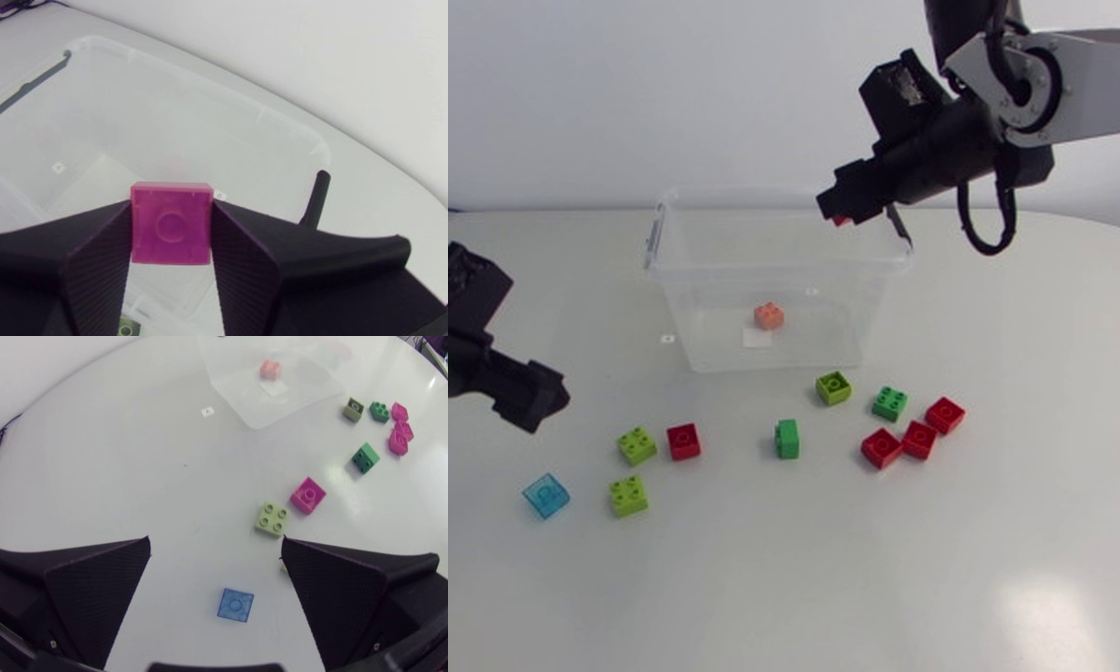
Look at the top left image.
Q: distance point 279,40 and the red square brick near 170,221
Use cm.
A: 46.0 centimeters.
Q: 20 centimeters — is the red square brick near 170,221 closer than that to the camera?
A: Yes.
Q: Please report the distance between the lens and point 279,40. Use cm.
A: 46.3 centimeters.
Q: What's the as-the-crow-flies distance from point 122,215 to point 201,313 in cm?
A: 25.8 centimeters.
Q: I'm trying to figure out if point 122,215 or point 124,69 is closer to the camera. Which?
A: Point 122,215.
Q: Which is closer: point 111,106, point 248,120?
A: Point 248,120.
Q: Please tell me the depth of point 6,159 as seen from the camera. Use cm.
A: 21.9 centimeters.
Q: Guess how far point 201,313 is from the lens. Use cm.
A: 28.8 centimeters.
